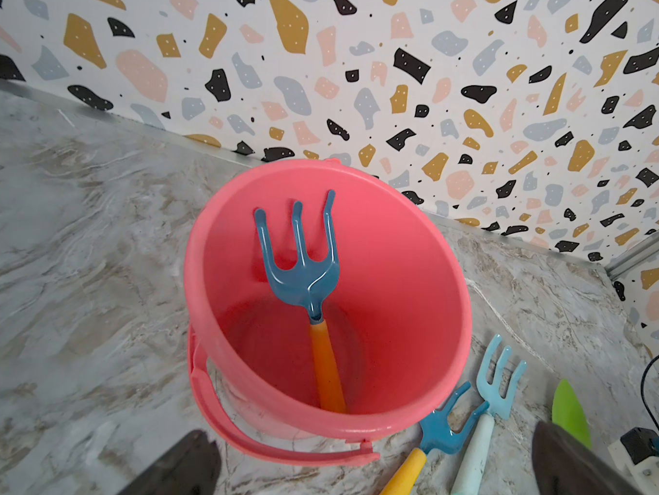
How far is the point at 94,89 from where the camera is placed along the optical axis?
49.2 cm

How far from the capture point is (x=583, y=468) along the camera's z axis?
2.50 inches

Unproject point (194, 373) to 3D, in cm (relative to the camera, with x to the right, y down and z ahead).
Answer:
(-9.6, 8.7, 25.3)

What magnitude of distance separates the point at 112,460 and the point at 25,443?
61 mm

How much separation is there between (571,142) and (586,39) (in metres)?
0.150

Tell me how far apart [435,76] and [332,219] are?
271mm

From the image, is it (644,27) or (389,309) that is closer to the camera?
(389,309)

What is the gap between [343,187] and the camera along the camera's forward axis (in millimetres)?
301

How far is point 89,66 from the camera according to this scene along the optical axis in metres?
0.471

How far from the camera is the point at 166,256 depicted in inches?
15.70

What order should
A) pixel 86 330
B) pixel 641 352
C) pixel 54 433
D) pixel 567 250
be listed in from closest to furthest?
pixel 54 433, pixel 86 330, pixel 641 352, pixel 567 250

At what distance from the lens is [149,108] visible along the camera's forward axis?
50.6cm

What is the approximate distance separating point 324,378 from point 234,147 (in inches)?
14.74

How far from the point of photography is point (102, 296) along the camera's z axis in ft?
1.168

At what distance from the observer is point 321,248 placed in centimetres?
34.1

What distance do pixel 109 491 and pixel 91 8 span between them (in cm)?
46.3

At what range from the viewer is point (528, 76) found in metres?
0.421

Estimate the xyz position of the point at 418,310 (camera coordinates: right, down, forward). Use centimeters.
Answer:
(8.7, 5.7, 30.1)

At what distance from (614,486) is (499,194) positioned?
58.9cm

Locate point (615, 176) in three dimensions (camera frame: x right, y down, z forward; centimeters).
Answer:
(51.5, -11.9, 52.1)

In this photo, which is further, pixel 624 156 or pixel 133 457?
pixel 624 156

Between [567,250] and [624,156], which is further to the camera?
[567,250]

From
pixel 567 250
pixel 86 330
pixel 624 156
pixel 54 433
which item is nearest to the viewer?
pixel 54 433
